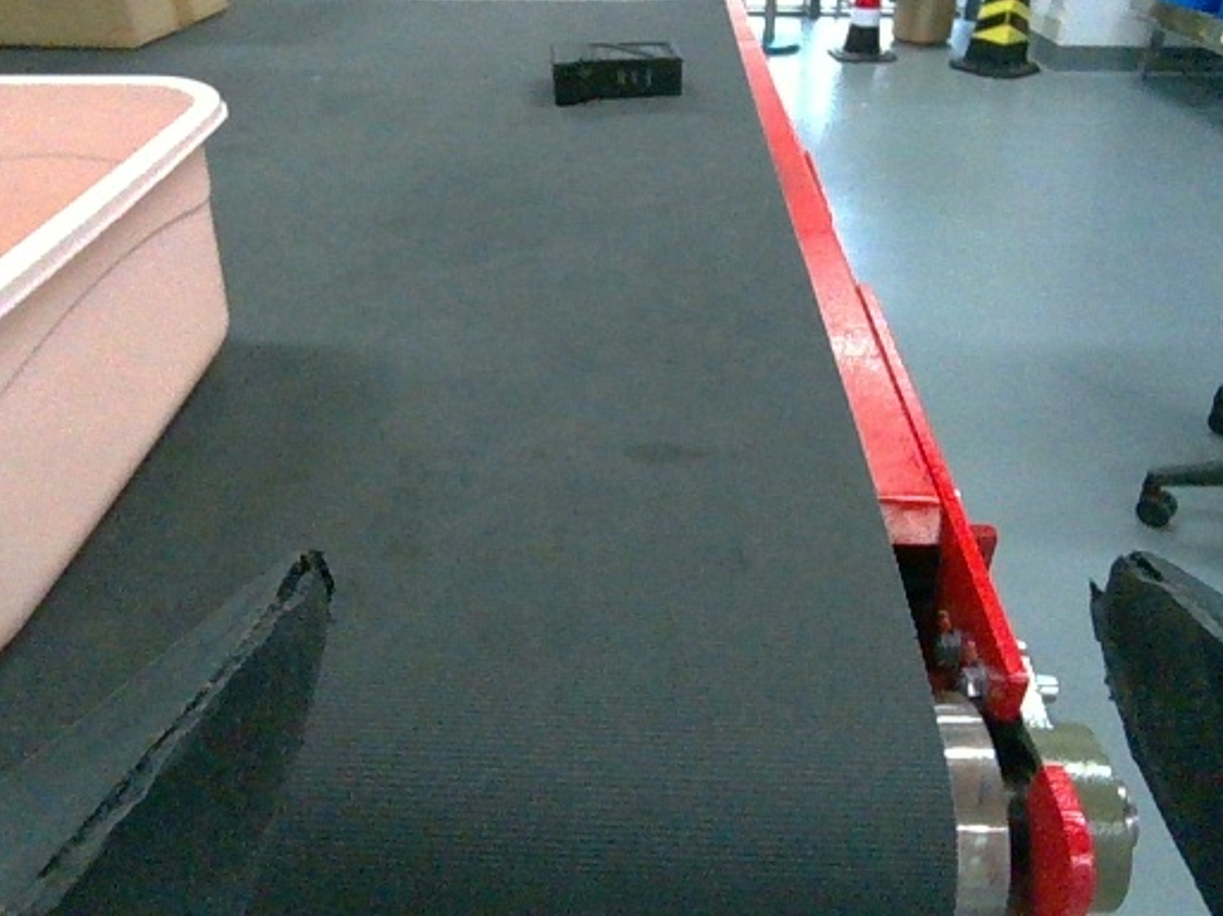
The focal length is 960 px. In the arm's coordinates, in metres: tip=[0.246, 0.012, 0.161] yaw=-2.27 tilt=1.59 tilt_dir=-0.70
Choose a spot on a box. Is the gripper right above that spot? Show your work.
Box: at (10, 463)
Going straight down, the gripper lands: below the picture
Gap right in the picture ≈ -0.230 m
Gap up in the picture ≈ 0.199 m
Picture right, in the arm's axes = (cos(yaw), sin(yaw)) = (cos(-2.27), sin(-2.27)) = (-0.644, -0.765)
Picture up, in the arm's axes = (-sin(yaw), cos(yaw)) = (0.765, -0.644)
Move = gap right × picture right + gap up × picture up = -0.230 × (-0.644, -0.765) + 0.199 × (0.765, -0.644) = (0.300, 0.048) m
Target = tip + move = (0.246, 0.012) + (0.300, 0.048) = (0.546, 0.060) m
Distance to move = √(0.300² + 0.048²) = 0.304 m
Lined up (within 0.02 m)? 0.304 ≥ 0.02, so no
